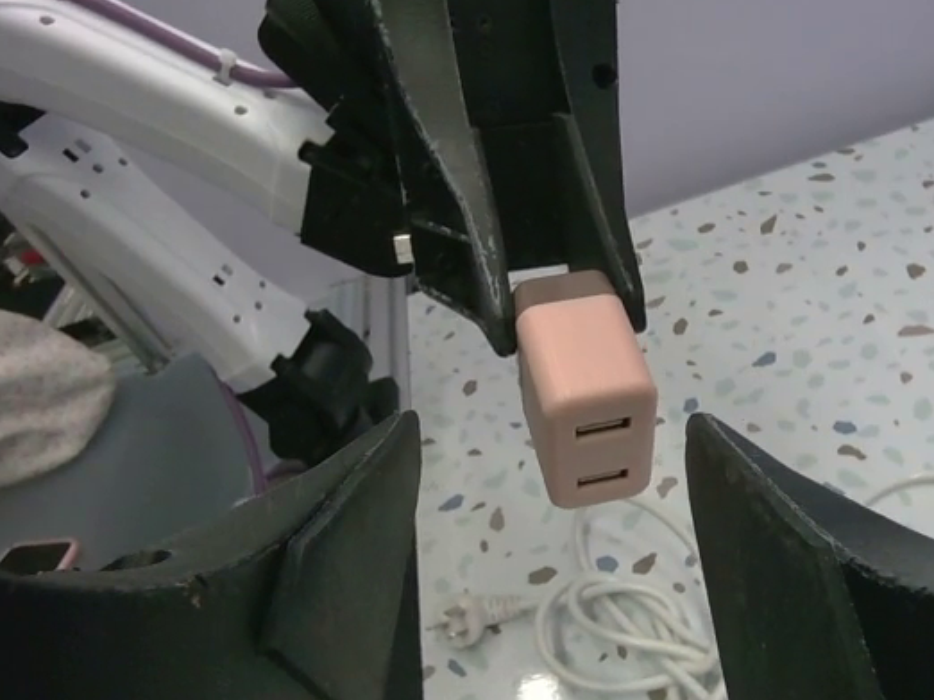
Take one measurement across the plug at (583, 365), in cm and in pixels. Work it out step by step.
True size ≈ 5.5 cm
Opposite edges: (565, 275), (610, 500)
Size in pixels = √((610 − 565)² + (500 − 275)²) = 229 px
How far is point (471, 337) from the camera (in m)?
0.688
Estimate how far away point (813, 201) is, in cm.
70.2
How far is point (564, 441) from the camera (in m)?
0.151
